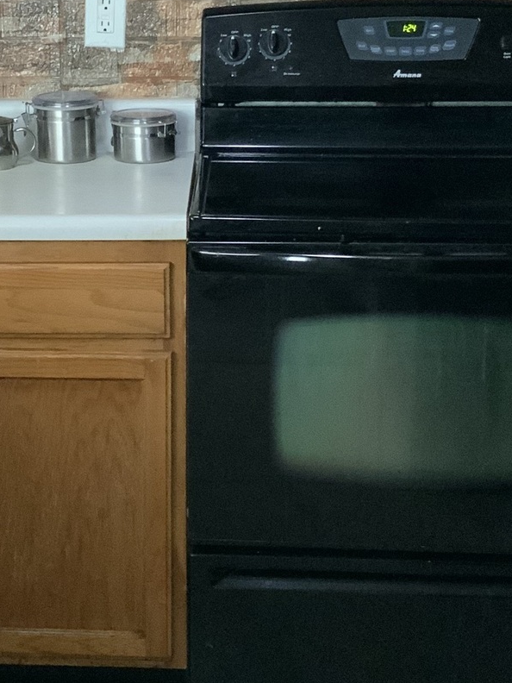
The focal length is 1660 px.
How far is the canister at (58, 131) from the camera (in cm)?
312.2
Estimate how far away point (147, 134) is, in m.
3.13
